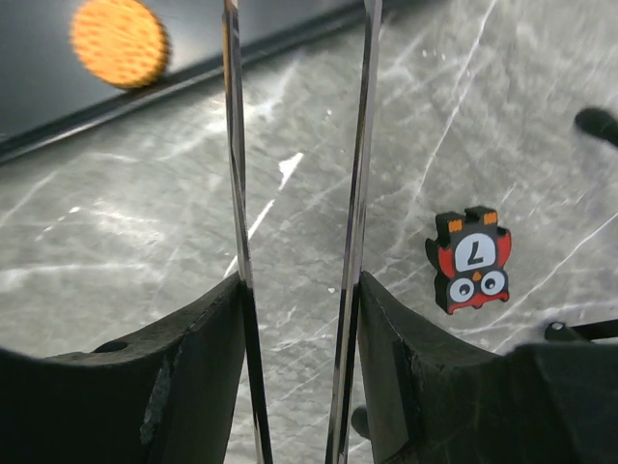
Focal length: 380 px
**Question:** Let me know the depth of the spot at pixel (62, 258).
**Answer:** Approximately 24.1 centimeters

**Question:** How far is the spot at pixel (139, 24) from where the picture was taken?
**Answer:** Approximately 20.6 centimeters

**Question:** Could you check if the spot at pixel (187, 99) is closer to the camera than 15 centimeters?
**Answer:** No

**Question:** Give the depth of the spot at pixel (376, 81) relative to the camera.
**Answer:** Approximately 24.1 centimeters

